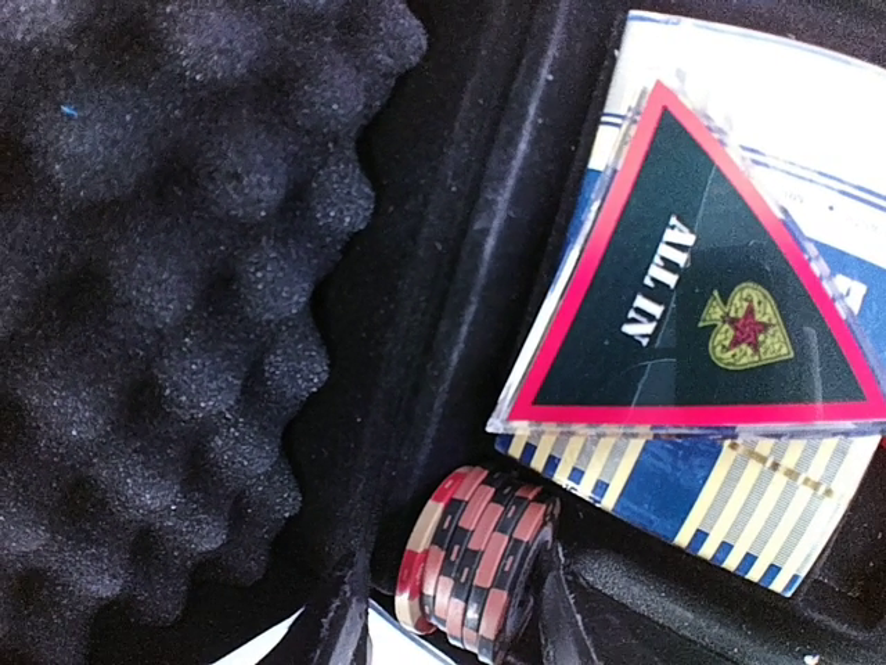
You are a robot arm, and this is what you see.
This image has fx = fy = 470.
Question: How far left or right should I steer the arm to line up with the blue-and-yellow striped pack @ (x=720, y=485)?
Answer: Right 4.3 centimeters.

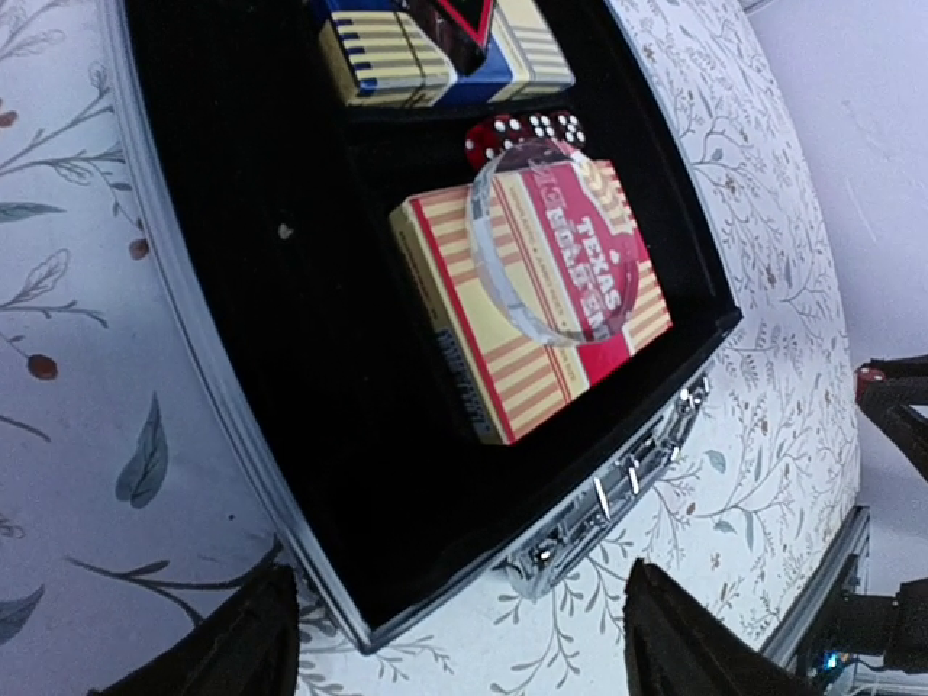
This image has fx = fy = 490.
Question: How far left or right should I steer the arm to line up with the red card pack @ (x=480, y=376)?
Answer: Right 0.5 centimeters.

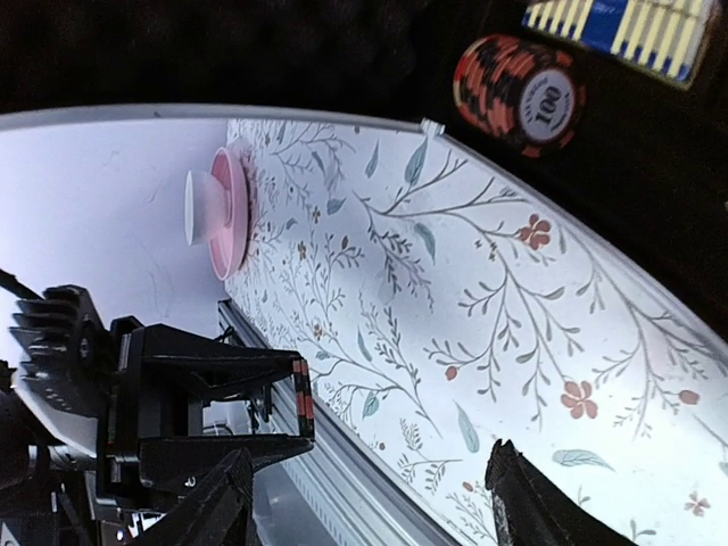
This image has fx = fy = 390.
Question: How far left or right should I steer the arm to line up with the striped card pack @ (x=620, y=27)?
Answer: Right 7.7 centimeters.

